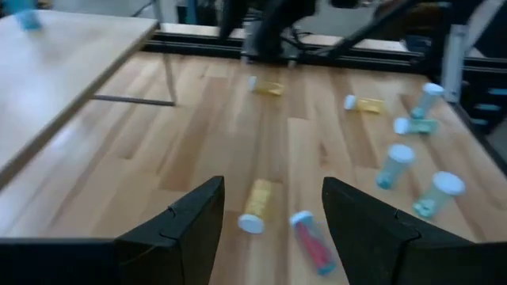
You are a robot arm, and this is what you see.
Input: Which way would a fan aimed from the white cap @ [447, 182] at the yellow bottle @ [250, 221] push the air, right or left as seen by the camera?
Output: left
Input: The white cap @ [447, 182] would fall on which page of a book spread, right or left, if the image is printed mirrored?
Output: left
